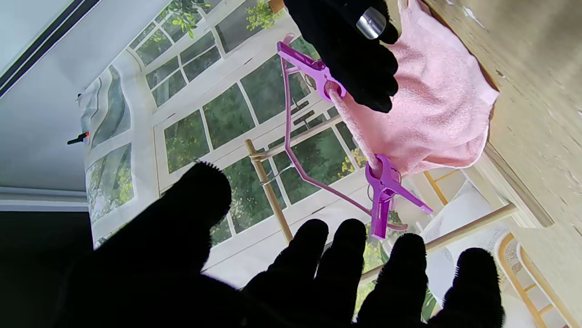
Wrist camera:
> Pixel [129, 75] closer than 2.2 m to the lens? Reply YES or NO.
YES
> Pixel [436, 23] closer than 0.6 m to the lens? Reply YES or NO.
YES
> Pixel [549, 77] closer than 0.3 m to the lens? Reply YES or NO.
YES
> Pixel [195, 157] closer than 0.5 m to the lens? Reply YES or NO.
NO
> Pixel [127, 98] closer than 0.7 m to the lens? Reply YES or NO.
NO
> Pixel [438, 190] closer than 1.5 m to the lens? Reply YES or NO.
YES
